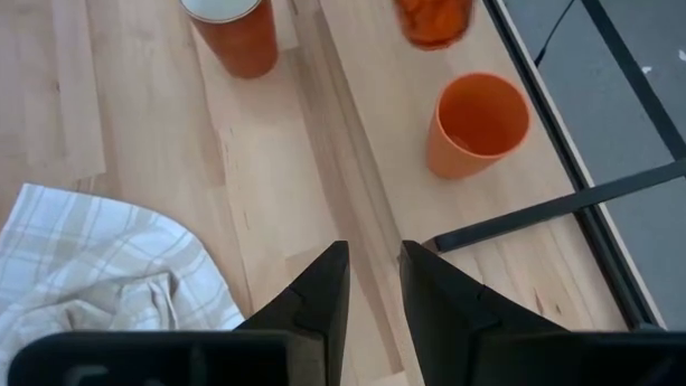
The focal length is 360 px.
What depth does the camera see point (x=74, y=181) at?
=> approximately 44.2 cm
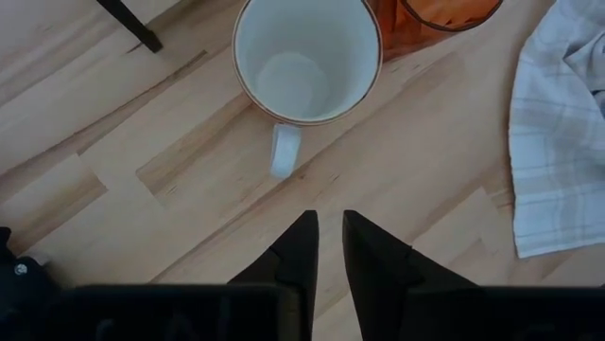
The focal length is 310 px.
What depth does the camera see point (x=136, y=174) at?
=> approximately 29.0 cm
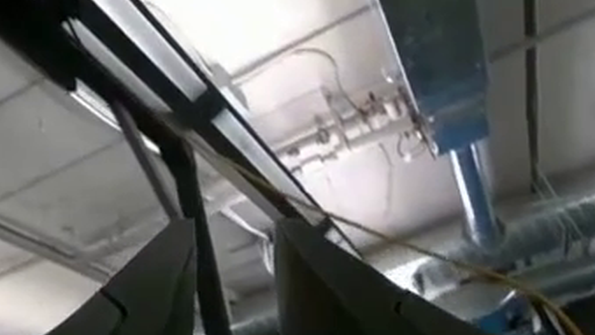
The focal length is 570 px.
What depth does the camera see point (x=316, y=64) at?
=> approximately 183.4 cm
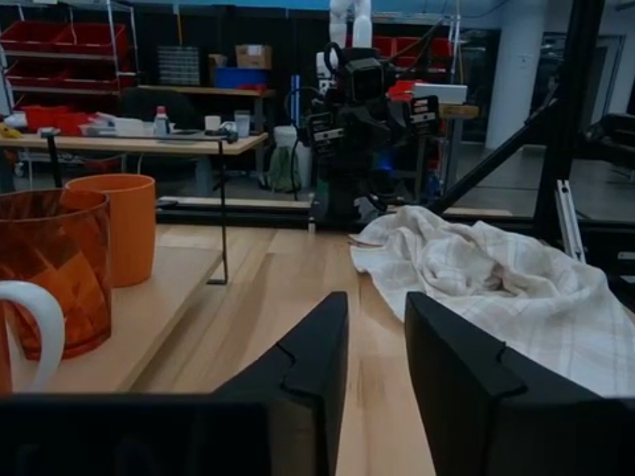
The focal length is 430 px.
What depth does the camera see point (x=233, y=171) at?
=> approximately 449.8 cm
